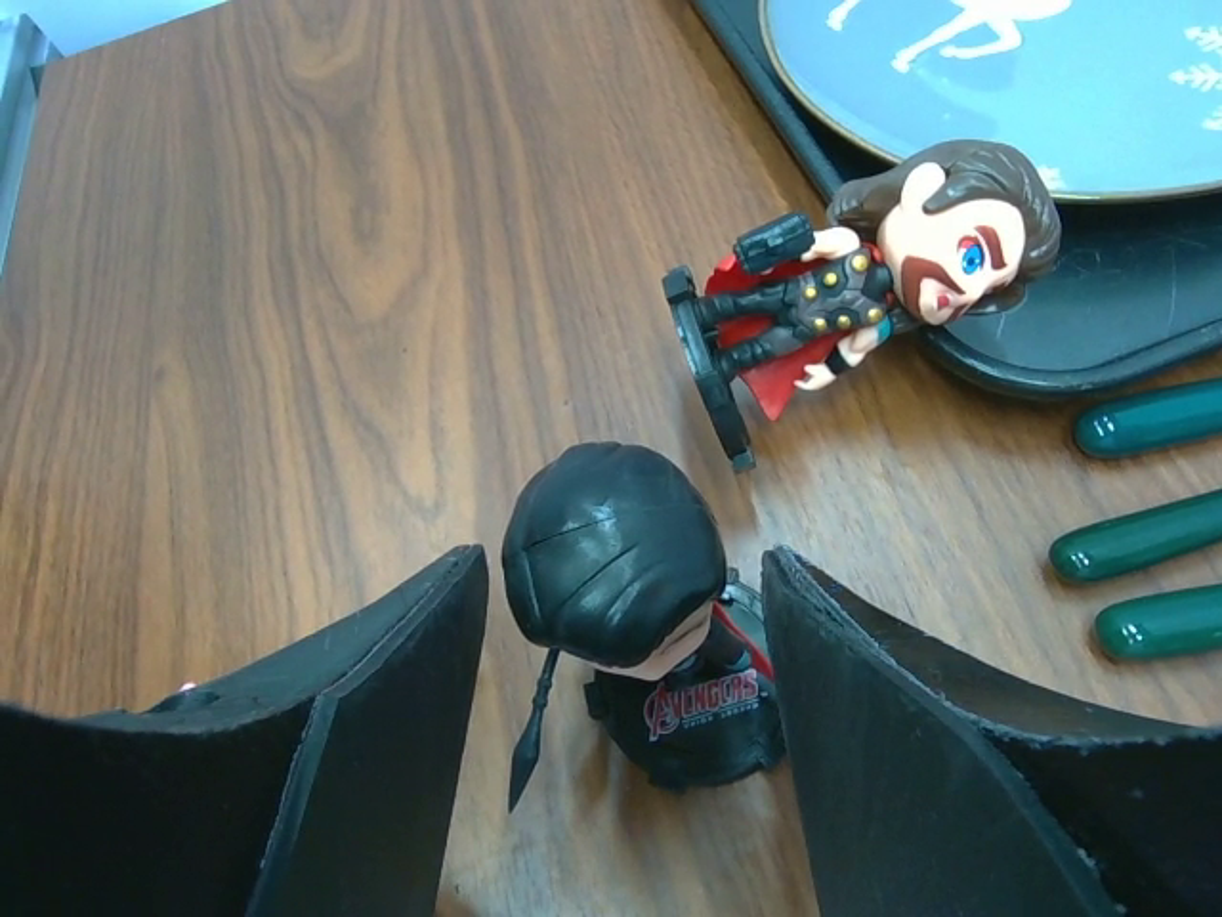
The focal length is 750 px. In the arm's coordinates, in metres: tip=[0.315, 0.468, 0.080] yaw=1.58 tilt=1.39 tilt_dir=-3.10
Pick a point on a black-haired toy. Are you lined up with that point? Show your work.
Black-haired toy: at (631, 595)
Where the gripper would land if lowered vertically: (619, 560)
Error right in the picture ≈ 0.007 m
Error up in the picture ≈ -0.017 m
Picture right, in the arm's axes = (cos(yaw), sin(yaw)) = (cos(1.58), sin(1.58)) = (-0.009, 1.000)
Picture up, in the arm's axes = (-sin(yaw), cos(yaw)) = (-1.000, -0.009)
Move = error right × picture right + error up × picture up = 0.007 × (-0.009, 1.000) + (-0.017) × (-1.000, -0.009) = (0.017, 0.007) m
New position = tip + move = (0.315, 0.468) + (0.017, 0.007) = (0.332, 0.475) m
Length of the move = √(0.017² + 0.007²) = 0.018 m
Lined up (within 0.02 m)? 0.018 < 0.02, so yes
